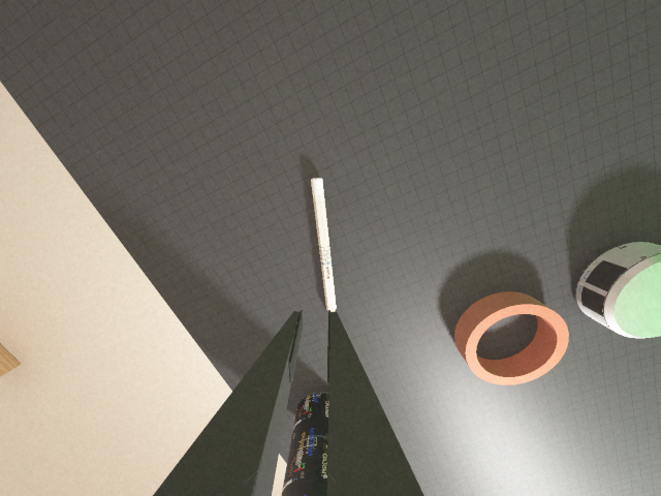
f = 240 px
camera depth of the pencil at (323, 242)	22.3 cm
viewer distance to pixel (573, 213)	21.6 cm
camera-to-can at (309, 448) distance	23.0 cm
